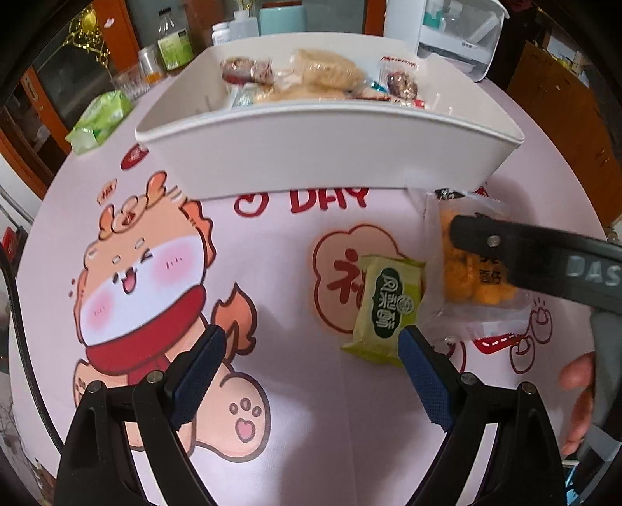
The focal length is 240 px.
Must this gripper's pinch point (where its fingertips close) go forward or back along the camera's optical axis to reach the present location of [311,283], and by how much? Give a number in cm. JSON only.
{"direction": "forward", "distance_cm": 3.0}

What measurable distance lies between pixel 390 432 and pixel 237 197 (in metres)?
0.213

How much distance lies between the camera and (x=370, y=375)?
0.445 feet

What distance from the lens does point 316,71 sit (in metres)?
0.169

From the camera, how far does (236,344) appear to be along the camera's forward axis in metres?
0.144

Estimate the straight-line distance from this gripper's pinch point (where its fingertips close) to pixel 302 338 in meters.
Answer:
0.020

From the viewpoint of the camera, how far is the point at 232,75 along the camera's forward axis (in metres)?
0.170

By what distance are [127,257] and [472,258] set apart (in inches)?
10.69

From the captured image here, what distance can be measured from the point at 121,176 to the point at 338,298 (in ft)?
0.970

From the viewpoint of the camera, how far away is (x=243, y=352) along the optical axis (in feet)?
0.467

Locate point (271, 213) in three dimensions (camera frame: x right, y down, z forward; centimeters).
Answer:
(-3.0, -3.9, 18.4)

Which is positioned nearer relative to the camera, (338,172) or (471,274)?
(471,274)

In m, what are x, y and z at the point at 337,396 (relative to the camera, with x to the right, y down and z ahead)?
(0.017, 0.081, 0.131)

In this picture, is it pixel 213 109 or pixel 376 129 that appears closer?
pixel 376 129

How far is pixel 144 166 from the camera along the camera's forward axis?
8.69 inches

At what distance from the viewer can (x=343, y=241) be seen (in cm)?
17.3

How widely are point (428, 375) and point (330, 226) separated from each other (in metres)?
0.128

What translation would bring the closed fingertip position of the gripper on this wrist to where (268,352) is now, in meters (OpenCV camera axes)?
(-0.025, 0.021, 0.012)

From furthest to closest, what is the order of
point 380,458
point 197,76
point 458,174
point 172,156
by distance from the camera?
point 197,76
point 458,174
point 172,156
point 380,458

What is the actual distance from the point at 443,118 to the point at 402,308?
12.5 cm

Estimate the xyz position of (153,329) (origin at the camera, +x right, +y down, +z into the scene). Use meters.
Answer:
(-0.116, 0.049, 0.147)

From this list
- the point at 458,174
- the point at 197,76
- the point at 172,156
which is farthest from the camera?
the point at 197,76

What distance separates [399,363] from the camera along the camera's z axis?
134 millimetres

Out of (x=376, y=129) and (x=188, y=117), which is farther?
(x=188, y=117)

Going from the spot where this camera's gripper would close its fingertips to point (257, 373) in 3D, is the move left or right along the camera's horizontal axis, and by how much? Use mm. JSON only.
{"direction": "left", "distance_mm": 32}

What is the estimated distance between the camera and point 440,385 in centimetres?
6.6

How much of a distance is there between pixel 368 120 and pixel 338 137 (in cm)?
2.3
